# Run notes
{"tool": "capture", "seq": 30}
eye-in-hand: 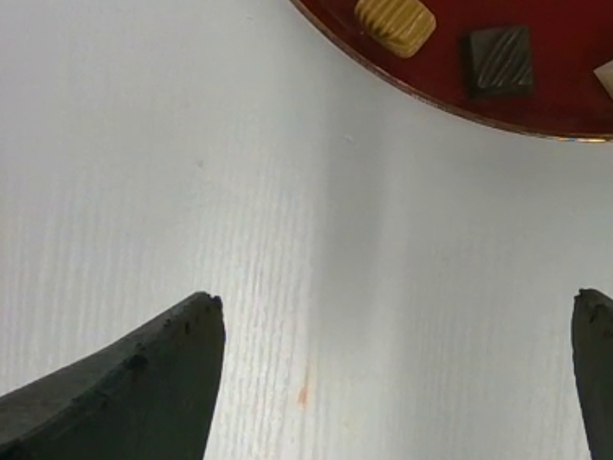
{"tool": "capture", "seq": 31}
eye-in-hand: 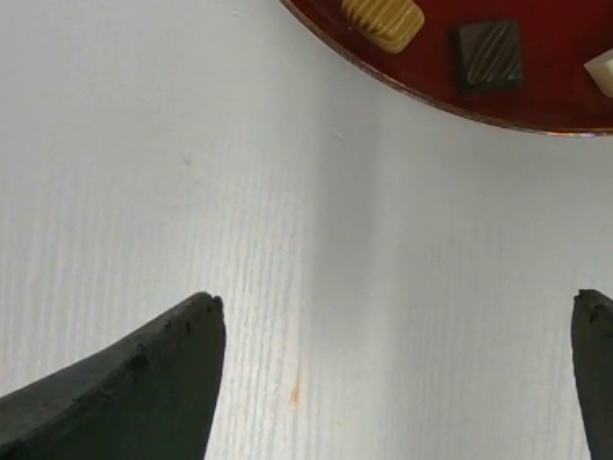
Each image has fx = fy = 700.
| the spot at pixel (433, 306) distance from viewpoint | 279 millimeters |
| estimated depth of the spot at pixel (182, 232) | 289 millimeters |
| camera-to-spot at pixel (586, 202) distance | 271 millimeters |
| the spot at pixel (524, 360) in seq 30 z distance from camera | 276 millimeters |
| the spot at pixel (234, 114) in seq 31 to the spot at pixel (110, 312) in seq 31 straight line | 93 millimeters |
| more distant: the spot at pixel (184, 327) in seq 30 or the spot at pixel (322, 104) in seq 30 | the spot at pixel (322, 104) in seq 30 |
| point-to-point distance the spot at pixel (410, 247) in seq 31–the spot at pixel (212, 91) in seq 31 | 100 millimeters |
